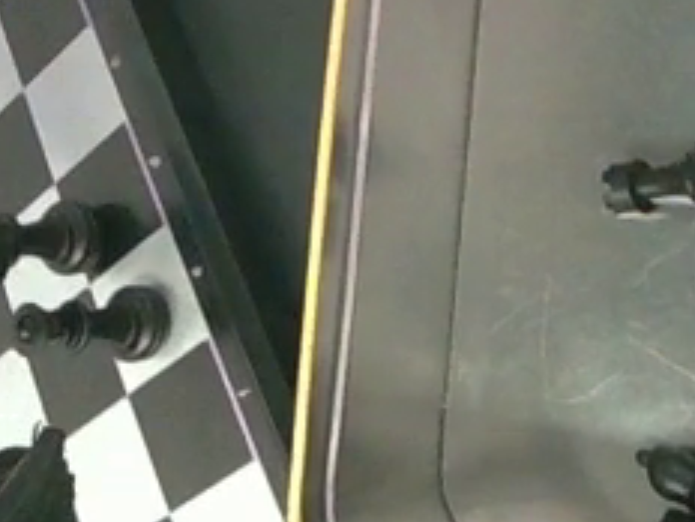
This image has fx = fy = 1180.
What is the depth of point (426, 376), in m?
0.252
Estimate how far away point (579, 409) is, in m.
0.240
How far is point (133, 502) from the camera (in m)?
0.293
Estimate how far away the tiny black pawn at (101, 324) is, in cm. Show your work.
Physical size ≈ 3.8 cm
Edges: (16, 324), (169, 324)
Apparent size = 169 - 16 = 153 px
Distance from the camera = focal length * physical size / apparent size = 1180 * 3.8 / 153 = 29.3 cm
